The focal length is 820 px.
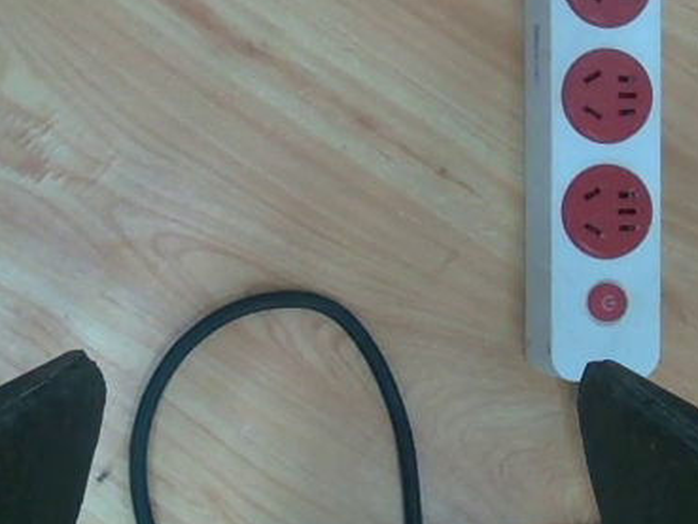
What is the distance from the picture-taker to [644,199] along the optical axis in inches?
12.53

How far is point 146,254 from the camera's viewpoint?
32.4cm

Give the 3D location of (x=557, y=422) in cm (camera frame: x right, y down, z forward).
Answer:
(8.8, 6.8, 34.7)

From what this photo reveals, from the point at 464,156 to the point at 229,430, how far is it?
0.485ft

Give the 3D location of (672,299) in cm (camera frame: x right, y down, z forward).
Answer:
(14.0, 1.6, 35.3)

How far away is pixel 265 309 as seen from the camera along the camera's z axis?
32.7 centimetres

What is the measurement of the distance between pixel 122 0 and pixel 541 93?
17.0cm

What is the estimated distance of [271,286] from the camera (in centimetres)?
33.1

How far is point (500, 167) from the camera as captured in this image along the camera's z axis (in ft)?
1.122

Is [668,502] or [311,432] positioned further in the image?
[311,432]

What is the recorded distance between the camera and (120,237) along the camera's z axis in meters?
0.322

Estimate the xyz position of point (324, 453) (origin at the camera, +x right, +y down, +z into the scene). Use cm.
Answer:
(-1.0, 7.8, 33.4)

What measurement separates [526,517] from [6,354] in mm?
223

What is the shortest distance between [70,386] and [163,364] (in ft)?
0.624

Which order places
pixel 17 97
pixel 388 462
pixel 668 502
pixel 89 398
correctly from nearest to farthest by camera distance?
pixel 668 502 → pixel 89 398 → pixel 17 97 → pixel 388 462

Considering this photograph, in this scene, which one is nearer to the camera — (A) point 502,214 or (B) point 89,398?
(B) point 89,398

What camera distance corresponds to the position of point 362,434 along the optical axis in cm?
33.6

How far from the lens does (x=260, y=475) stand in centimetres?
33.1

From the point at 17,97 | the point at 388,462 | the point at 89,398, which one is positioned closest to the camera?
the point at 89,398

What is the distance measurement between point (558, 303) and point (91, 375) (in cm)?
21.3

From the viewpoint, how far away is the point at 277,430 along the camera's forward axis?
0.331 metres

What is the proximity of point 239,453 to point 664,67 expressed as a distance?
242mm
